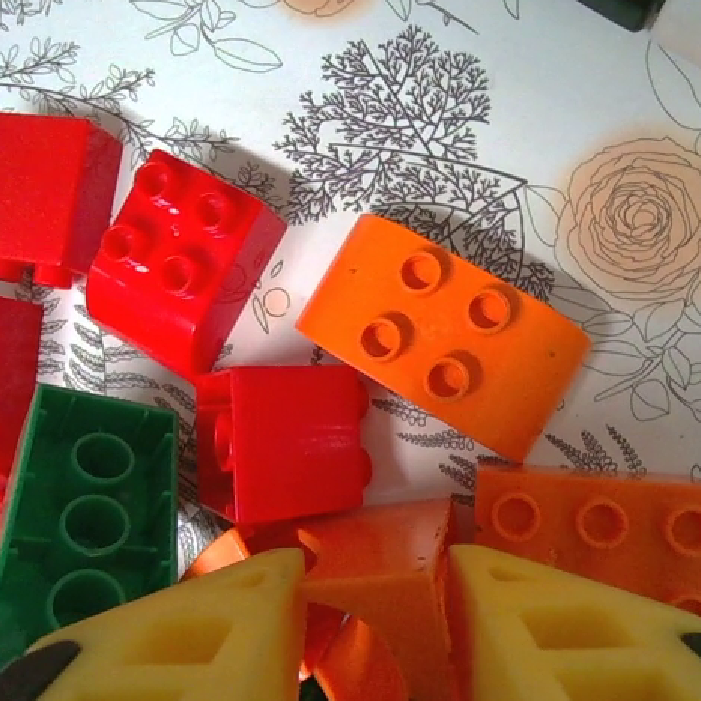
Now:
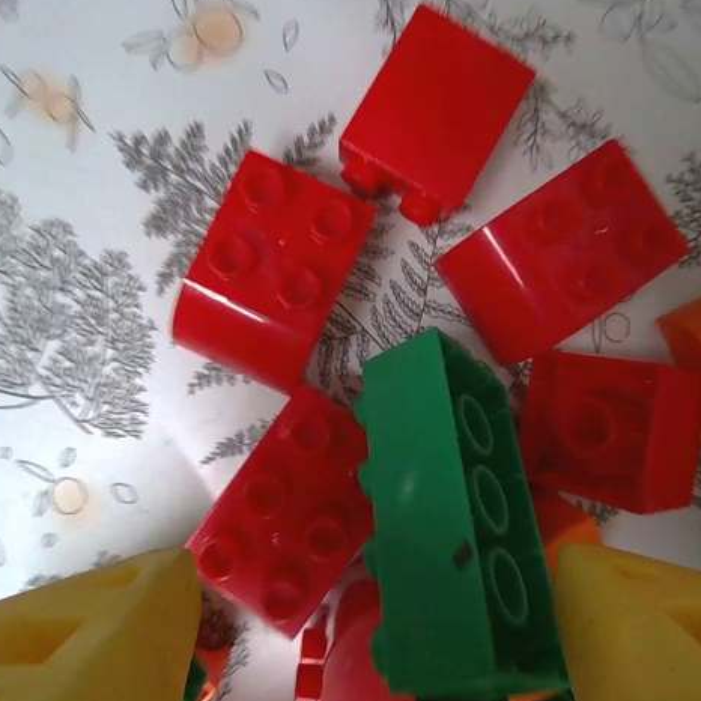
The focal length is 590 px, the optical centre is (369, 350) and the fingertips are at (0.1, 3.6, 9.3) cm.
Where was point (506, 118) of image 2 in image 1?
[76, 171]
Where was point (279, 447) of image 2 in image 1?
out of view
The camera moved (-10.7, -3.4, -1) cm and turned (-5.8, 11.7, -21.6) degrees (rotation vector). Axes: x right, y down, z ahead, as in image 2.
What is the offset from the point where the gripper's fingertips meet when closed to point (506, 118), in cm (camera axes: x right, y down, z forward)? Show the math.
Match in image 1: (76, 171)
Lens distortion: small
Corrected for the turn = (76, 171) rotated by (5.8, -11.7, 21.6) degrees = (10, -62)
Shift in x = 10 - 506 = -496 px
Pixels from centre = 10 - 369 = -359 px
Depth = (focal length · move right - pixels from centre · move ahead) / shift = (590 · (-10.7) - (-359) · (-1)) / (-496) = (-6313 - 359) / (-496) = -6672 / (-496) = 13.5 cm
Right of the camera = (x - centre x) · depth / focal length = (506 - 369) · 13.5 / 590 = 3.1 cm
Down from the camera = (y - centre y) · depth / focal length = (118 - 350) · 13.5 / 590 = -5.3 cm
Offset = (right, down, depth) - fingertips = (3.1, -5.3, 13.5) - (0.1, 3.6, 9.3) = (3.0, -8.9, 4.2) cm
Would the fingertips close on that exact spot? no
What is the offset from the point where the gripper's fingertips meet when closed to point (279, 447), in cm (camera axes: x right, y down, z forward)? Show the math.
Match in image 1: out of view, so can't triangulate
Depth ≈ 12.8 cm
Right of the camera = (x - centre x) · depth / focal length = (279 - 369) · 12.8 / 590 = -2.0 cm
Down from the camera = (y - centre y) · depth / focal length = (447 - 350) · 12.8 / 590 = 2.1 cm
Offset = (right, down, depth) - fingertips = (-2.0, 2.1, 12.8) - (0.1, 3.6, 9.3) = (-2.1, -1.5, 3.5) cm
Would the fingertips close on that exact spot? no
